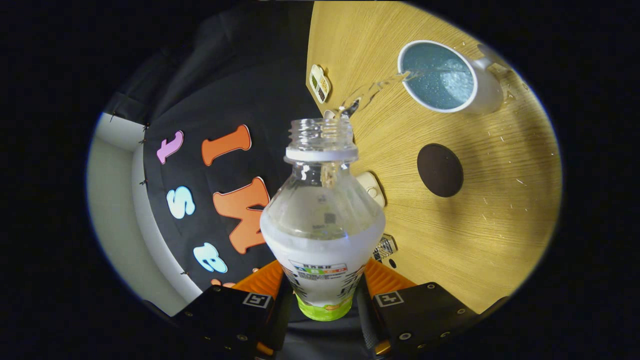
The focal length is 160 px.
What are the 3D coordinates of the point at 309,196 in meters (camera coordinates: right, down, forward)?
(-0.007, 0.005, 0.072)

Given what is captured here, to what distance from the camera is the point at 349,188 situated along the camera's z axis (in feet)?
0.249

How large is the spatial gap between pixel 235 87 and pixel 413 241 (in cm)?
115.3

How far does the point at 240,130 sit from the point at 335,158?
80.0 cm

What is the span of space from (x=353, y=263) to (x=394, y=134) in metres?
0.320

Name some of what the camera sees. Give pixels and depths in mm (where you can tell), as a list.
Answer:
- light wooden table [500, 225]
- small compartmented tile [320, 82]: 466 mm

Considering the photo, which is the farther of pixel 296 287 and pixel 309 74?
pixel 309 74

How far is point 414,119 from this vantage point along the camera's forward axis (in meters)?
0.232

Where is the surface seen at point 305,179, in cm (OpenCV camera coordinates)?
(-0.9, -0.4, 7.3)

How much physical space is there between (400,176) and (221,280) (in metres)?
1.084

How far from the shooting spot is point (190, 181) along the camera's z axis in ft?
2.142

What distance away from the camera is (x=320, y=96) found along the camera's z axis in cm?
53.8

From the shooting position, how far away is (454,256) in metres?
0.229

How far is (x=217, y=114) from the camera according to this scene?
2.180 ft

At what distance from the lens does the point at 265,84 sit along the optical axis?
68.6 centimetres

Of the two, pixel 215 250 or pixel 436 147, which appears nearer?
pixel 436 147

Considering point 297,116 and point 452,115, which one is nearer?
point 452,115

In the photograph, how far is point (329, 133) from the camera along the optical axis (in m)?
0.067
